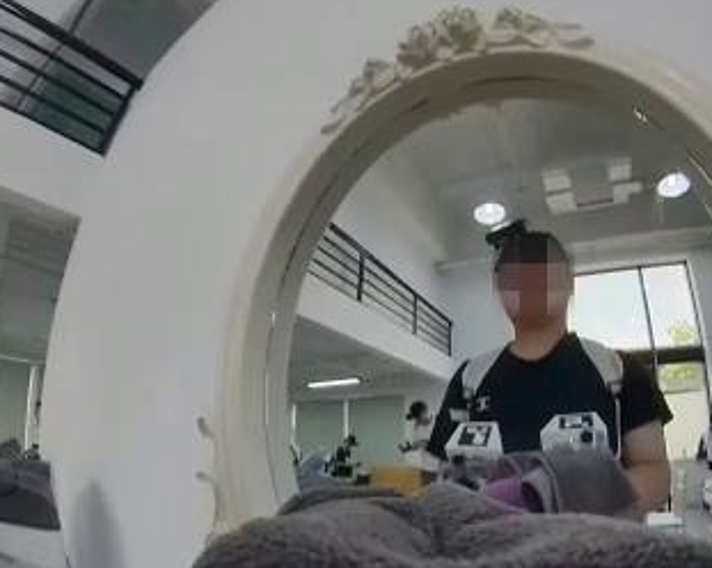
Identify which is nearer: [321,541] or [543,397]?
[321,541]

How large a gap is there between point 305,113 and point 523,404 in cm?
66.4

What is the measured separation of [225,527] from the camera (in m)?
0.311

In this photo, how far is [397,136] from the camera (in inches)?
17.42

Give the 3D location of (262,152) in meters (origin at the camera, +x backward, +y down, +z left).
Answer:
(-0.517, -0.190, 0.136)

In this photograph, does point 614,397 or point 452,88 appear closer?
point 452,88

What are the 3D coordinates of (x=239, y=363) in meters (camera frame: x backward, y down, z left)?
(-0.372, 0.080, 0.128)

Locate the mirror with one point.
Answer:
[534, 351]

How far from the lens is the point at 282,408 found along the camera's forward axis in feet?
1.257

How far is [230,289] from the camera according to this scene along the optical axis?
439 mm

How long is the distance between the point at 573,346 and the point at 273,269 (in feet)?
2.092

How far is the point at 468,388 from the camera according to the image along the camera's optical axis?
2.556 feet

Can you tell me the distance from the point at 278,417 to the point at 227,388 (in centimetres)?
6.4

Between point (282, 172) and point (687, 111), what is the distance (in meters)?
0.421

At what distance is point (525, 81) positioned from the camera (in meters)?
0.342

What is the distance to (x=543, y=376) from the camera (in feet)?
2.141

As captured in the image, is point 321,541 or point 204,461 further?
point 204,461

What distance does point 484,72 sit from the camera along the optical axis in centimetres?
35.7
